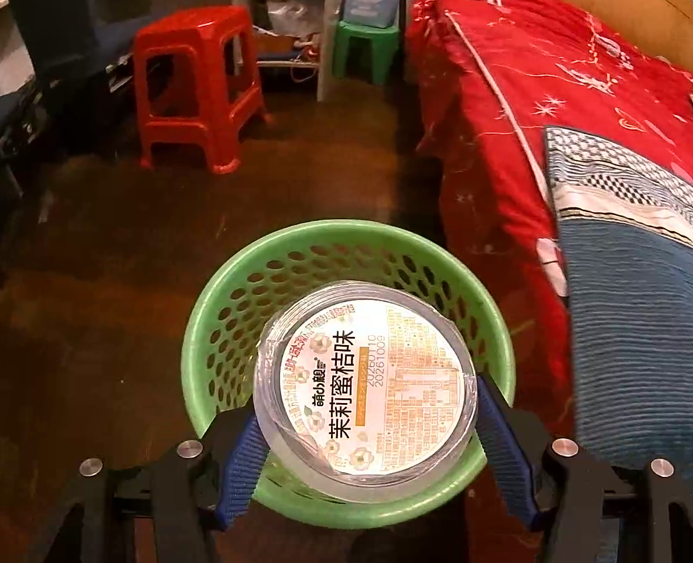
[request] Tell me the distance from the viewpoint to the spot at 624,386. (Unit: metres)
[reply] about 0.176 metres
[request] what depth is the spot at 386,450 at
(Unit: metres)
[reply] about 0.090 metres
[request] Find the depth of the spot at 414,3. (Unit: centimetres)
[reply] about 103.0 centimetres
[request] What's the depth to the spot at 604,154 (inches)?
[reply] about 12.8 inches
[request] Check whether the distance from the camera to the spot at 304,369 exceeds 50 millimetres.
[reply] yes
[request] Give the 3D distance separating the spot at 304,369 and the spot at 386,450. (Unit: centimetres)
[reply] about 3.2 centimetres
